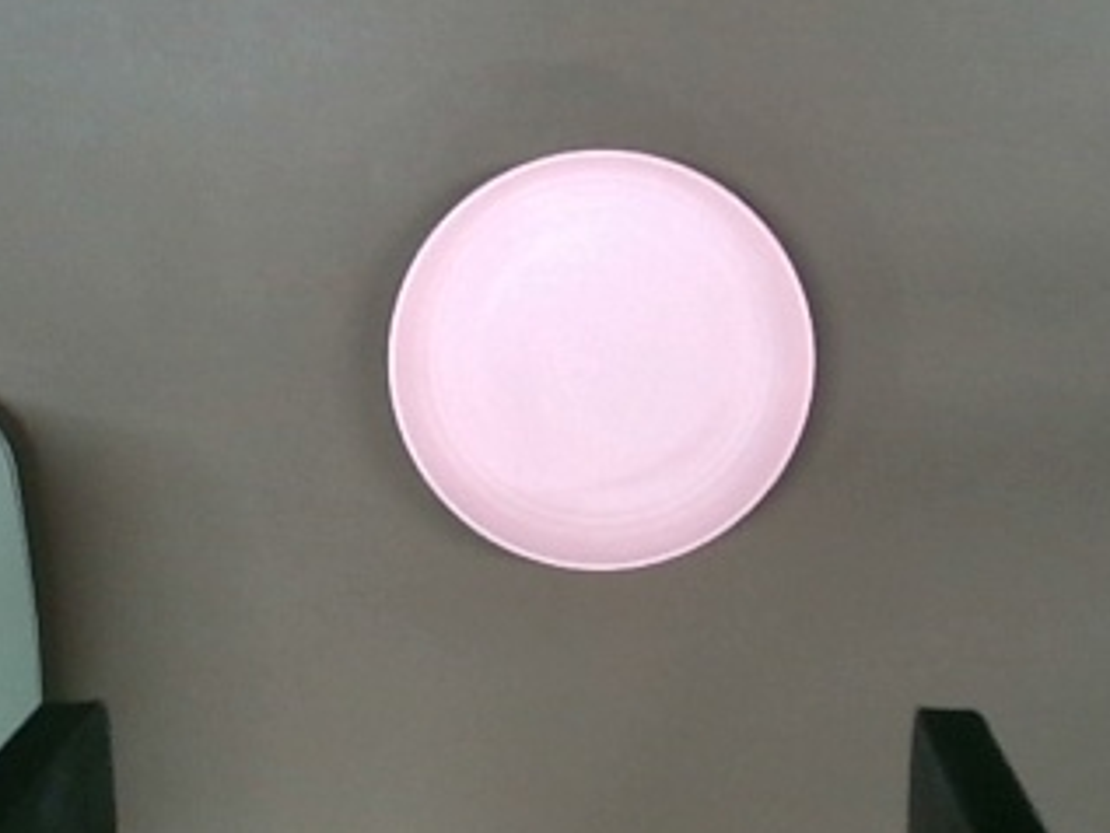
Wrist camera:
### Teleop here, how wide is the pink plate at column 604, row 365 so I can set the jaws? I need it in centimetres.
Approximately 20.0 cm.

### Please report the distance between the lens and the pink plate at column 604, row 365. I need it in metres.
Approximately 0.657 m.

